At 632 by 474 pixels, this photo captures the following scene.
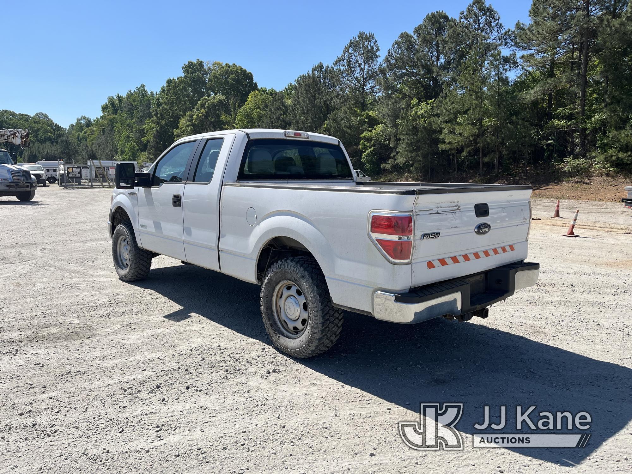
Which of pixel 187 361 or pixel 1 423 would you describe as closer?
pixel 1 423

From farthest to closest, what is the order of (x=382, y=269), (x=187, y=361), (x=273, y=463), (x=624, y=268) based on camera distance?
(x=624, y=268), (x=187, y=361), (x=382, y=269), (x=273, y=463)

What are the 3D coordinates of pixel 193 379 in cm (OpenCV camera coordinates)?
(-100, 117, 383)

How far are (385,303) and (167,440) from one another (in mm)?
1711

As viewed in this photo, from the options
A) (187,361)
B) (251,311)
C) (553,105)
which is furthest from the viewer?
(553,105)

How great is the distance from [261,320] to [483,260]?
2.53 m

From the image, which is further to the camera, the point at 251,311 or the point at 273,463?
the point at 251,311

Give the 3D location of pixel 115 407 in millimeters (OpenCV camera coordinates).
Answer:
(-1454, 1237, 3369)

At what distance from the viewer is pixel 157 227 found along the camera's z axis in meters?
5.96

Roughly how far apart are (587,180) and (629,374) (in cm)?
2905

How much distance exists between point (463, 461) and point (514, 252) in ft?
7.49

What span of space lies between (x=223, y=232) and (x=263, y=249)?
0.60m

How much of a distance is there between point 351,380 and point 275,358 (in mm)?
789

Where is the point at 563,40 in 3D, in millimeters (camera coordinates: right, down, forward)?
(15588, -12369, 29250)

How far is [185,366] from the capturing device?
13.4 feet

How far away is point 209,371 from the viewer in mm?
3965

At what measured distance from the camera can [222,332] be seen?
491 cm

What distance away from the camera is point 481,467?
271 cm

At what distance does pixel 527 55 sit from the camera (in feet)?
102

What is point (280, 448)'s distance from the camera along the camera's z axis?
2.88 m

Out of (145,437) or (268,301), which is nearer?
(145,437)

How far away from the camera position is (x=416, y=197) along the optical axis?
3305 mm

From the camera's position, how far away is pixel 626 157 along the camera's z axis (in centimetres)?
2681
